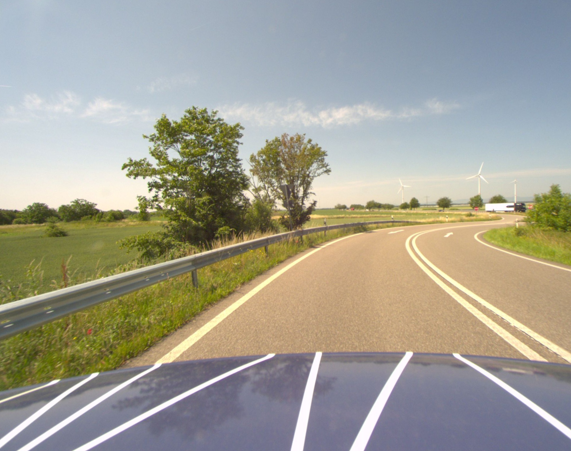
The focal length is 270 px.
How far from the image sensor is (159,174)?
11122 millimetres

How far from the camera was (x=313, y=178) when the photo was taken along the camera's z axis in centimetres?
2147

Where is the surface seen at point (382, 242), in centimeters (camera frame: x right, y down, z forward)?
(584, 99, 1532)

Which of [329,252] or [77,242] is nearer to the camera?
[329,252]

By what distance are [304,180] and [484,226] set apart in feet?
80.3

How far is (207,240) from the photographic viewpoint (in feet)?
36.5

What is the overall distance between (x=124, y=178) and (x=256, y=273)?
6.43m

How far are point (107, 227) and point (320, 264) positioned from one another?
84.1m

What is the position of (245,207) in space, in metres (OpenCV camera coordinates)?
(-2.11, -1.03, 15.37)

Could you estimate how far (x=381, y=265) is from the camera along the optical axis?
8459 mm

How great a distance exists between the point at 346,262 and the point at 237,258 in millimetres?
3838

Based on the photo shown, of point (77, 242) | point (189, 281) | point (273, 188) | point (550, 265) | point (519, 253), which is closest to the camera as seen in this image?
point (189, 281)

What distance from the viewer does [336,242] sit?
15300 mm

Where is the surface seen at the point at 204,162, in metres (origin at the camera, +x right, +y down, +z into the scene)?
(-3.83, -3.05, 13.51)

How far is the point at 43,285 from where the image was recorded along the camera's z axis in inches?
790

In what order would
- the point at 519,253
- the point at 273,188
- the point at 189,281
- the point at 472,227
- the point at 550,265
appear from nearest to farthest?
the point at 189,281 → the point at 550,265 → the point at 519,253 → the point at 273,188 → the point at 472,227

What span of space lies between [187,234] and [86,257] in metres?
27.0

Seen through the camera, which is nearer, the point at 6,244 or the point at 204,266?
the point at 204,266

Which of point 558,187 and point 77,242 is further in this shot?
point 77,242

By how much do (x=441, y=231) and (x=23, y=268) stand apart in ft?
123

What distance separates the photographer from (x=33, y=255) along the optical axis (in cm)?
3453

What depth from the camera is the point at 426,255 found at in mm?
10305

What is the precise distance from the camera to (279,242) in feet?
34.0
